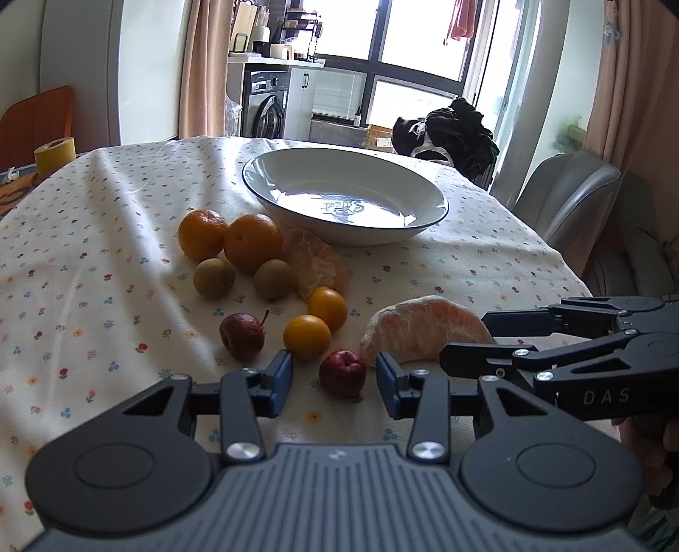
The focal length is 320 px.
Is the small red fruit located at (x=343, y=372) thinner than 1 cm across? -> no
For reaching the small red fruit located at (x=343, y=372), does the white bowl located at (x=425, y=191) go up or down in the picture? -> down
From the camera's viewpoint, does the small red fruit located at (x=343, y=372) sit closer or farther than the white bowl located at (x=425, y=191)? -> closer
